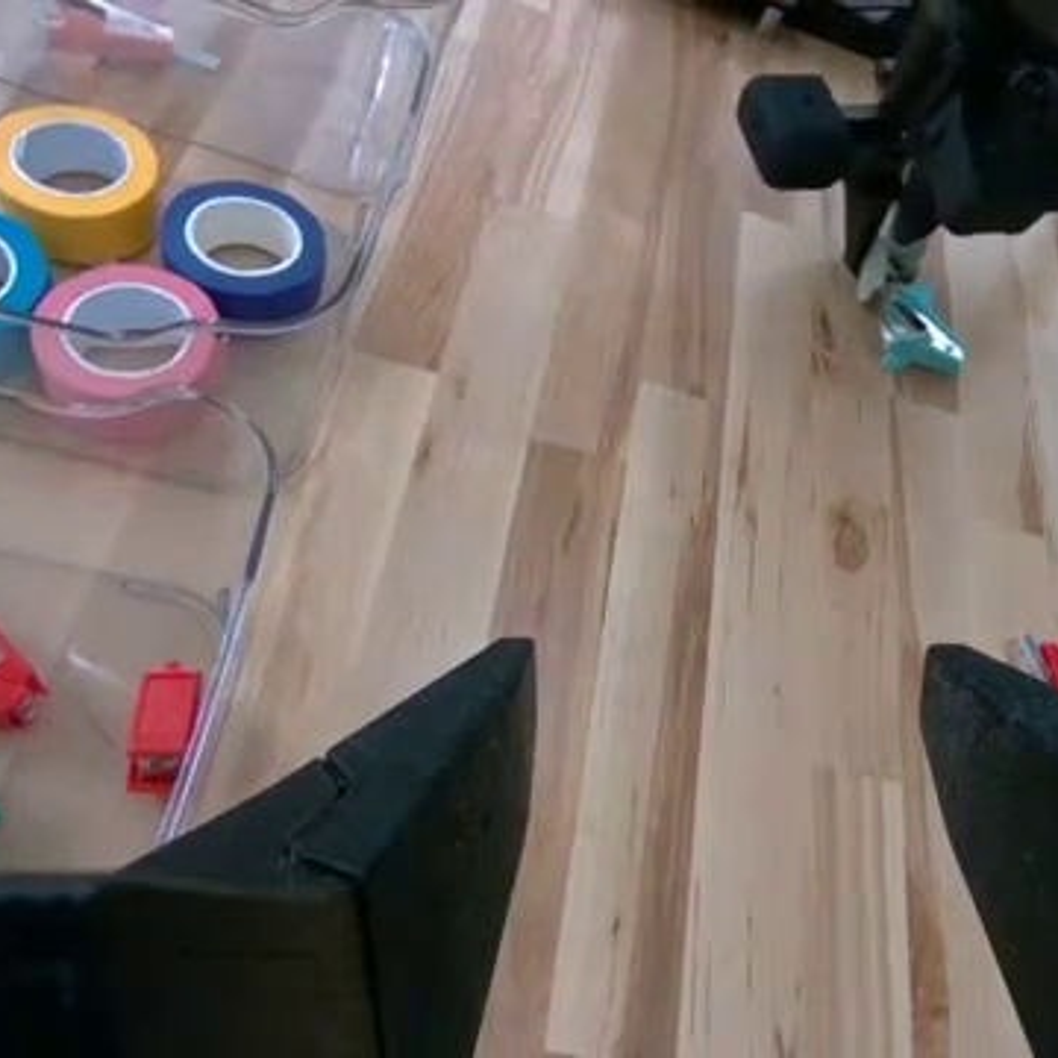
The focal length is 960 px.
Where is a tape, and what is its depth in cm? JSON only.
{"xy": [227, 210], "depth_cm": 38.6}
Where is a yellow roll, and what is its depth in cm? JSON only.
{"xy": [45, 142], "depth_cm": 37.5}
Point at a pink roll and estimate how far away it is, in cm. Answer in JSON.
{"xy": [124, 295], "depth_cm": 35.3}
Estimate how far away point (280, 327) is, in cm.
38.2
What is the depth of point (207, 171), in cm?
42.8
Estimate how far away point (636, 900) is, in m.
0.334
